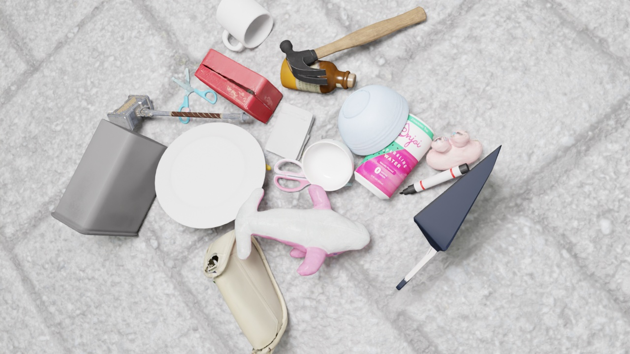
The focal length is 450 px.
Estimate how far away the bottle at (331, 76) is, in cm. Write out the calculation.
Edge pixels: (280, 75), (356, 78)
Actual span across the line of sight ~ 16.2 cm
Span in the image = sqrt((356 - 280)**2 + (78 - 75)**2) = 76 px
Depth = focal length * actual span / span in the image = 450 * 16.2 / 76 = 95.9 cm
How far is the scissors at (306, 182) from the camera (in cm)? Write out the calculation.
Edge pixels: (274, 183), (352, 183)
Actual span across the line of sight ~ 16.7 cm
Span in the image = 352 - 274 = 78 px
Depth = focal length * actual span / span in the image = 450 * 16.7 / 78 = 96.3 cm
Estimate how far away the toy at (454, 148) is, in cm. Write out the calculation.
Edge pixels: (426, 159), (482, 144)
Actual span across the line of sight ~ 11.1 cm
Span in the image = sqrt((482 - 426)**2 + (159 - 144)**2) = 58 px
Depth = focal length * actual span / span in the image = 450 * 11.1 / 58 = 86.1 cm
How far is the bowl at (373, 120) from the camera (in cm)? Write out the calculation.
Edge pixels: (337, 117), (407, 117)
Actual span across the line of sight ~ 13.8 cm
Span in the image = 407 - 337 = 70 px
Depth = focal length * actual span / span in the image = 450 * 13.8 / 70 = 88.7 cm
